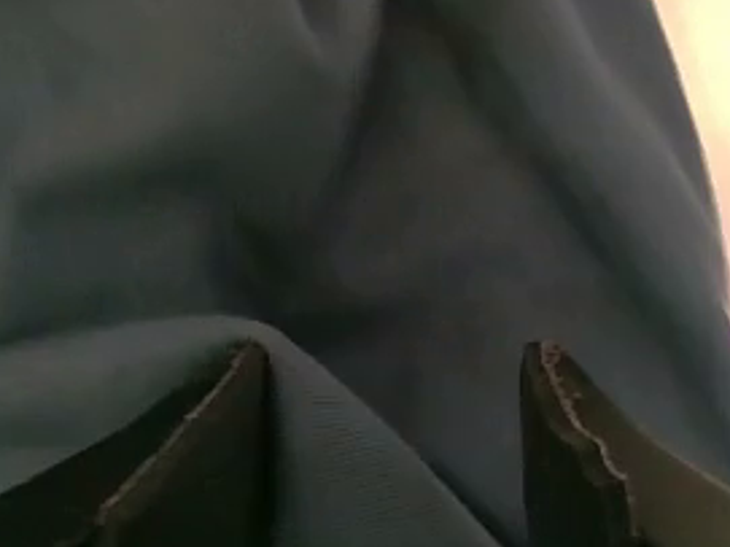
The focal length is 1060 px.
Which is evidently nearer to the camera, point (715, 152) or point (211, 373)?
point (211, 373)

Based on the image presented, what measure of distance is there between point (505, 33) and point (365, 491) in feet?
0.27

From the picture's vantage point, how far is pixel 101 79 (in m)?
0.18

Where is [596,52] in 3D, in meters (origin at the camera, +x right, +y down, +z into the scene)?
(0.042, -0.040, 0.188)

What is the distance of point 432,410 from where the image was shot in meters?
0.18

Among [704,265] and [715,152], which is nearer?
[704,265]

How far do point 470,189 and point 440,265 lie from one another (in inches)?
0.58

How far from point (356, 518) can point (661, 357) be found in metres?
0.06

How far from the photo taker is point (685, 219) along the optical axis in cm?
18.3

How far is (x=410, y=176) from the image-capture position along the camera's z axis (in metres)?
0.19

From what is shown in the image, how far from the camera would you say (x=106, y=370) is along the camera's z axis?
0.563 feet

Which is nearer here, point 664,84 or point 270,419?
point 270,419

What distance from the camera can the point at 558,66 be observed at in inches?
7.21

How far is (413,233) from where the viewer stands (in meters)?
0.19

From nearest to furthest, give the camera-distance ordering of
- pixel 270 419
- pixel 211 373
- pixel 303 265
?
1. pixel 211 373
2. pixel 270 419
3. pixel 303 265

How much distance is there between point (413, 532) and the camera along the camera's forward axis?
16.7 centimetres

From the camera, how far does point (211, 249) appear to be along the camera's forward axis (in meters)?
0.18

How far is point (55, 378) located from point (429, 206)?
0.228 feet

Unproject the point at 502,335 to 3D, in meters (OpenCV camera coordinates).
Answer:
(0.025, 0.011, 0.188)

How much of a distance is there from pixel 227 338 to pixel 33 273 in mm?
36

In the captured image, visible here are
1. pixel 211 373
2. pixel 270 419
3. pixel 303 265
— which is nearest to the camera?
pixel 211 373

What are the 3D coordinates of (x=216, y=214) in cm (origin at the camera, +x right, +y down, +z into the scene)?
(-2.5, -1.0, 18.4)

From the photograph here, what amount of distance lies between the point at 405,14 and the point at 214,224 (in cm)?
5.1
